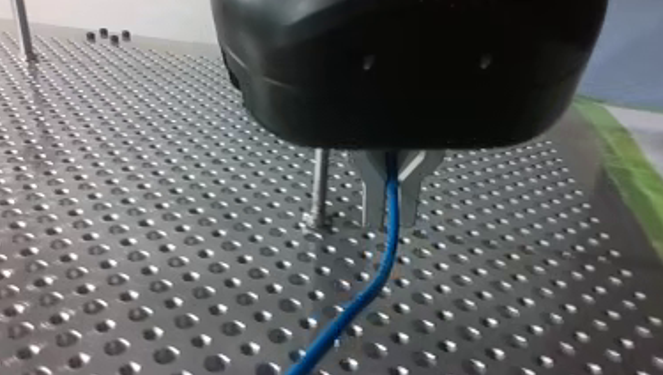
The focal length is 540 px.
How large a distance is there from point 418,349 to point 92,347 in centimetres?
12.9

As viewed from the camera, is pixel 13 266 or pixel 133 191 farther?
pixel 133 191

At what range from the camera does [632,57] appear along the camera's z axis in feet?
2.612

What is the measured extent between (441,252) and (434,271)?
2.0 centimetres

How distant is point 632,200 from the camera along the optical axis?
375 mm

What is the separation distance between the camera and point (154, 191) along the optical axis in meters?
0.329

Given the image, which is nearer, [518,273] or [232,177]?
[518,273]

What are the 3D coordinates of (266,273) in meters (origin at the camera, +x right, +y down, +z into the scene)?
(-0.032, 0.042, 0.266)

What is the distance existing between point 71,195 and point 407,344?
214mm

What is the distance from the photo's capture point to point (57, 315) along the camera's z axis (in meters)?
0.227

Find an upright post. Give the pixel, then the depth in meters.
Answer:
(320, 184), 0.301 meters

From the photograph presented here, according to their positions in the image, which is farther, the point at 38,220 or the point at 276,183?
the point at 276,183

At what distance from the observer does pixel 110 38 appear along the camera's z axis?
661 mm

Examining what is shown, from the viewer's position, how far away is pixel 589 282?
27.8 centimetres

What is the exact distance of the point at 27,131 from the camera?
1.300 feet

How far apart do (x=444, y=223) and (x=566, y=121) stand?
11.01 inches

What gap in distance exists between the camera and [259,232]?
0.296 m

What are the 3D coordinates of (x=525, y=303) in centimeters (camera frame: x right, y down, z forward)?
(9.6, 5.7, 26.1)

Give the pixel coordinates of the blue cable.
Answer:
[388,260]
